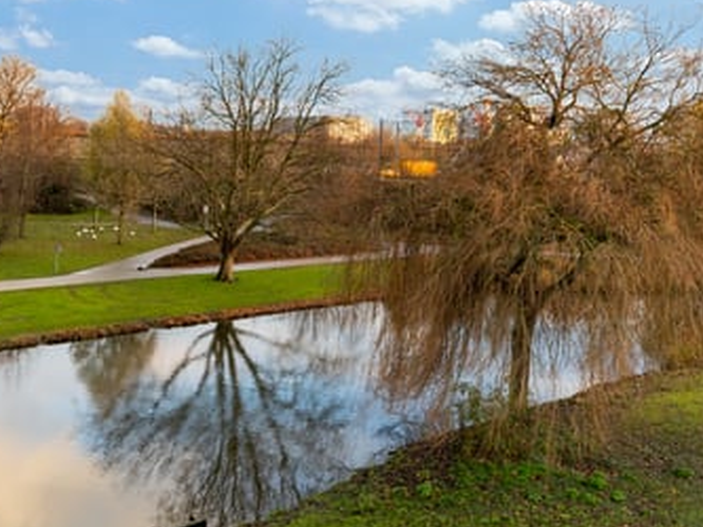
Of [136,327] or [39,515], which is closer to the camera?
[39,515]

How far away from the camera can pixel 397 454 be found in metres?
10.1

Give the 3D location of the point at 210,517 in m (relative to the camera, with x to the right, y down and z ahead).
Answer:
(-1.59, 2.92, 8.87)

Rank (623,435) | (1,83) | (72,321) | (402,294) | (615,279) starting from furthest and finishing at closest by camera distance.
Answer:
(1,83) → (72,321) → (623,435) → (402,294) → (615,279)

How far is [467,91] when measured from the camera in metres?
8.68

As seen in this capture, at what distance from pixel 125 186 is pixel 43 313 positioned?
1752 cm

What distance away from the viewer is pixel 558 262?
7.67 metres

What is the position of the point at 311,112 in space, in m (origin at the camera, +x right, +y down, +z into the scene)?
(-1.42, -5.70, 27.00)

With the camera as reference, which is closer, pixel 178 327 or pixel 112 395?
pixel 112 395

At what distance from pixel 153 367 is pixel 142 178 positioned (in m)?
19.6

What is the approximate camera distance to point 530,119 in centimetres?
818

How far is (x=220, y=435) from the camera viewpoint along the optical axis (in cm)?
1169

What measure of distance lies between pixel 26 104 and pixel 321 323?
3304 cm

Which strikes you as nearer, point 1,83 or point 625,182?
point 625,182

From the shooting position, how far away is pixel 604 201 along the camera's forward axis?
7.30 meters

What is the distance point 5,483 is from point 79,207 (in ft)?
150

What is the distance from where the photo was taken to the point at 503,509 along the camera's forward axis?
25.3ft

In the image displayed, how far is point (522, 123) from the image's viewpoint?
8047 mm

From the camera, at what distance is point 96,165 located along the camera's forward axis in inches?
1639

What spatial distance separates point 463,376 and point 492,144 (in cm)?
269

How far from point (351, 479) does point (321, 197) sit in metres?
3.68

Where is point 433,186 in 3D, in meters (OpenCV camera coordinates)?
(0.96, -0.89, 8.13)

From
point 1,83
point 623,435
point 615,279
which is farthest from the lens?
point 1,83
